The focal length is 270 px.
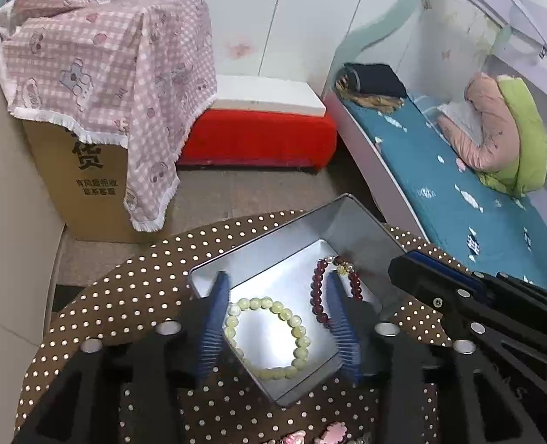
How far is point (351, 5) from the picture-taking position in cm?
98.1

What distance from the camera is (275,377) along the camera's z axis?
174 millimetres

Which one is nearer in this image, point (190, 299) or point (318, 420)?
point (318, 420)

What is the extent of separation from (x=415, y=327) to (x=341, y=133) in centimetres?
117.9

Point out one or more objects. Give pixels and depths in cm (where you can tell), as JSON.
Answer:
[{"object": "silver metal tin", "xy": [235, 261], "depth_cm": 17.4}, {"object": "cloth-covered cardboard box", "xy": [105, 94], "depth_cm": 44.9}, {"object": "dark red bead bracelet", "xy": [318, 296]}, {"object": "pale green bead bracelet", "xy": [268, 339]}, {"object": "red bench", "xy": [257, 133], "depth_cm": 114.2}, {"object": "bed", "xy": [475, 189], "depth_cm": 97.8}]

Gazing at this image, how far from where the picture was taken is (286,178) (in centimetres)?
137.5

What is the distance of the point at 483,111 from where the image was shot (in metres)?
0.983

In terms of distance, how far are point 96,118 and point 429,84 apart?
1829 mm

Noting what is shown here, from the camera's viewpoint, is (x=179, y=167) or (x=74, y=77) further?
(x=179, y=167)

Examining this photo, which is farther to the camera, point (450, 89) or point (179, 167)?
point (450, 89)

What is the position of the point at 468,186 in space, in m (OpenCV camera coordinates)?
(0.877, -0.153, 0.975)

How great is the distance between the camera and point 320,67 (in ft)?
4.180

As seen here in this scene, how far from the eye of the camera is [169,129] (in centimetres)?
69.5

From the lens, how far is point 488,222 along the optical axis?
84.9 centimetres

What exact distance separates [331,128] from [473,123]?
79.8cm

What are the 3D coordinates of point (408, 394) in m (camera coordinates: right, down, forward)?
(0.033, 0.044, 0.051)

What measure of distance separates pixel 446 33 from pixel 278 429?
1907mm

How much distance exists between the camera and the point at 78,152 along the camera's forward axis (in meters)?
0.612
